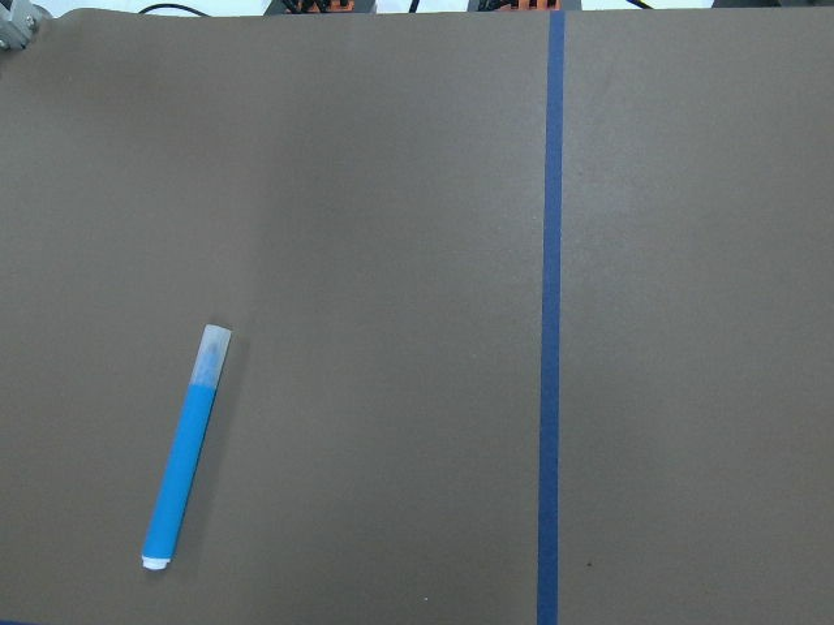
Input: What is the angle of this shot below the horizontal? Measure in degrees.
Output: 73
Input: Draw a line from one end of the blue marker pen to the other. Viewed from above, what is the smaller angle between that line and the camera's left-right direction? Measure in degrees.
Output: 80
